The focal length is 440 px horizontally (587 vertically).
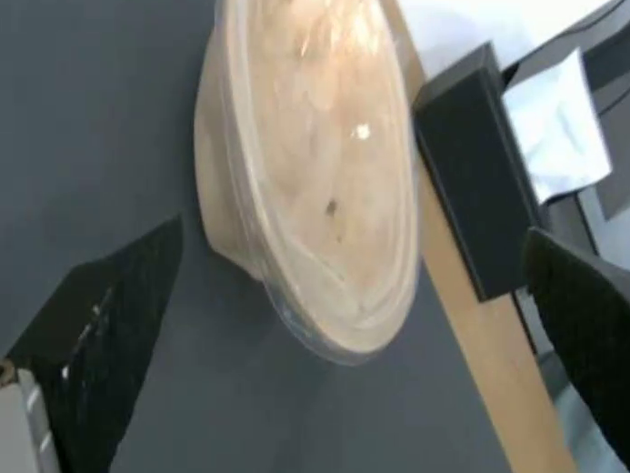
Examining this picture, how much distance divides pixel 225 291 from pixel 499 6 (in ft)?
1.629

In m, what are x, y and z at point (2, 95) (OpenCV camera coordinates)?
(-0.112, -0.038, 0.158)

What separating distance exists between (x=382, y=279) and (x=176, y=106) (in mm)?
121

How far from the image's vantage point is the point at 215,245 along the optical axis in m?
0.211

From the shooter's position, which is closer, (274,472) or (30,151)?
(30,151)

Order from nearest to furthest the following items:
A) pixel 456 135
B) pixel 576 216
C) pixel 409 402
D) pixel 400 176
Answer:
pixel 400 176 < pixel 409 402 < pixel 456 135 < pixel 576 216

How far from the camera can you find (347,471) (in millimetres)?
253

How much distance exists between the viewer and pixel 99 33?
0.198m

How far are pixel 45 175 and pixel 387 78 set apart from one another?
180 mm

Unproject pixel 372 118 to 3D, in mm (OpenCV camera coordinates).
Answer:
(33, -51, 254)

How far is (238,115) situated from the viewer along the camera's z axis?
153 mm

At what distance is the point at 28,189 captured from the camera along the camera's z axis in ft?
0.515

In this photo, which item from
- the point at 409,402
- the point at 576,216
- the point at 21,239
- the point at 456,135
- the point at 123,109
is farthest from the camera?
the point at 576,216

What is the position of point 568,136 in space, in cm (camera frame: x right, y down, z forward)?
(28.6, -8.4, 49.7)

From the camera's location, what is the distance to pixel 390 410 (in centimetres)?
30.5

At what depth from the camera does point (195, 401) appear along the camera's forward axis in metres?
0.187

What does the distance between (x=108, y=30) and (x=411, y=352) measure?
0.266 metres

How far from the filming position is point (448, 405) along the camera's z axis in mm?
379

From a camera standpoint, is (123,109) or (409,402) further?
(409,402)

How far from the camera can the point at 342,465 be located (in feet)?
0.820

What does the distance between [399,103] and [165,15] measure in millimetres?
135

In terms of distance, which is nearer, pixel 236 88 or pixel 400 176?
pixel 236 88

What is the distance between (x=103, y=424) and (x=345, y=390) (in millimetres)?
198
